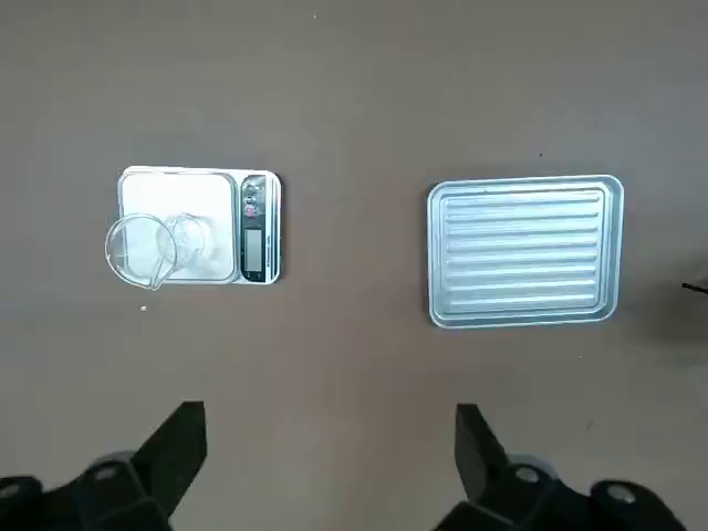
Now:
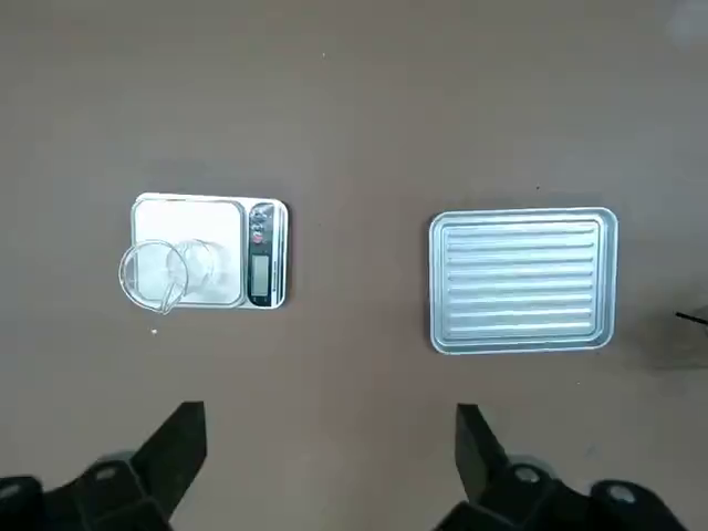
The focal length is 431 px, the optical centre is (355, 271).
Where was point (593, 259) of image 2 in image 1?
[597, 229]
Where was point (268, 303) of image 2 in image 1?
[262, 279]
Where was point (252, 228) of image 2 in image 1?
[244, 201]
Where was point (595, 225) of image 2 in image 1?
[600, 193]
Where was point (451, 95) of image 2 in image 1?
[450, 57]
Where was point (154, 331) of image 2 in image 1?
[144, 308]
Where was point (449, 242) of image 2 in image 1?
[448, 213]
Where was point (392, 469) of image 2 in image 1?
[391, 444]
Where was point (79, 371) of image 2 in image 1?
[72, 350]
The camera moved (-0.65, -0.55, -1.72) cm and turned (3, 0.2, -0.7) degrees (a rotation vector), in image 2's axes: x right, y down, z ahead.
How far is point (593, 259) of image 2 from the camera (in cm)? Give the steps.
Match in image 1: (597, 229)
Lens distortion: small
Corrected for the turn = (597, 229) rotated by (-3, -0.2, 0.7) degrees = (595, 255)
Shift in y = 255 - 259 = -4 px, too small to triangulate
Estimated depth: about 59.2 cm
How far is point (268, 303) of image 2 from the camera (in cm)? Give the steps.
Match in image 1: (262, 279)
Lens distortion: small
Corrected for the turn = (262, 279) rotated by (-3, -0.2, 0.7) degrees = (260, 300)
Shift in x = 260 - 268 = -8 px, too small to triangulate
Estimated depth: about 58.3 cm
